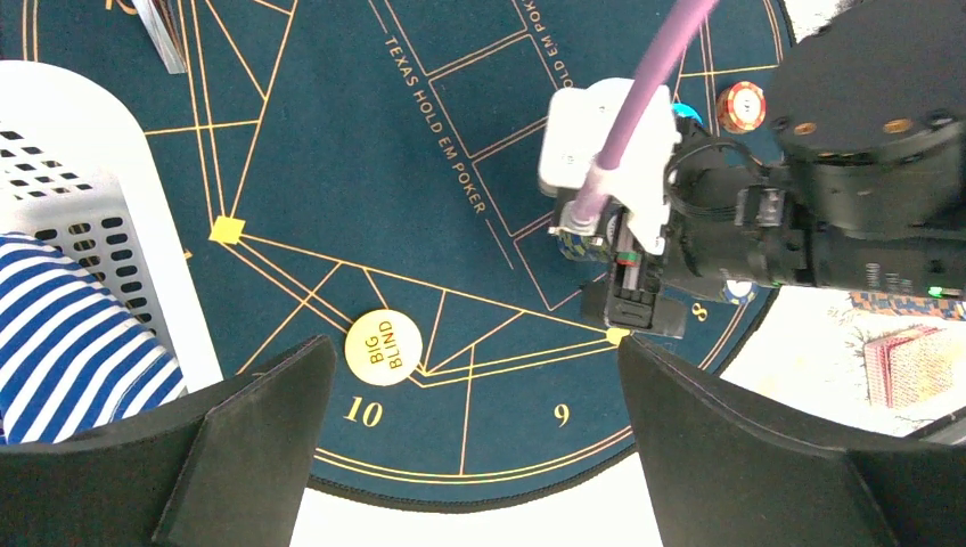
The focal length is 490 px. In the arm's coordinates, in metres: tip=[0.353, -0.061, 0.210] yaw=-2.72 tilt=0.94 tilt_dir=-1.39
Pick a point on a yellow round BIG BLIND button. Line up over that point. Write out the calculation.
Yellow round BIG BLIND button: at (383, 347)
Going straight down, the gripper lands at: (394, 314)
Error right in the image ≈ -0.008 m
Error up in the image ≈ -0.022 m
Image right, in the arm's axes = (cos(yaw), sin(yaw)) = (cos(-2.72), sin(-2.72)) = (-0.912, -0.409)
Image up, in the arm's axes = (-sin(yaw), cos(yaw)) = (0.409, -0.912)
Move = error right * image right + error up * image up = -0.008 * (-0.912, -0.409) + (-0.022) * (0.409, -0.912) = (-0.002, 0.023) m
Target = tip + move = (0.353, -0.061) + (-0.002, 0.023) = (0.351, -0.038) m
Distance to move = sqrt((-0.002)^2 + 0.023^2) = 0.023 m
Lined up before the move (within 0.02 m)? 0.023 >= 0.02, so no
